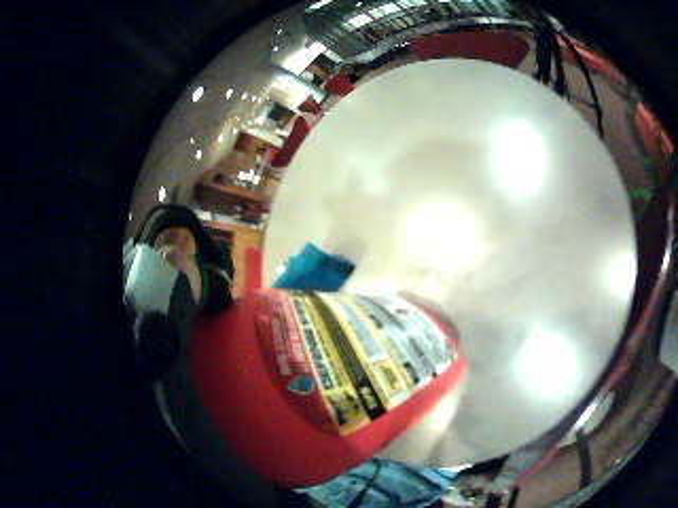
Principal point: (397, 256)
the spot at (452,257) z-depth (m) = 0.147
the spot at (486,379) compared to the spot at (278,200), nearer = spot at (486,379)
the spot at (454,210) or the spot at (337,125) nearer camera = spot at (454,210)
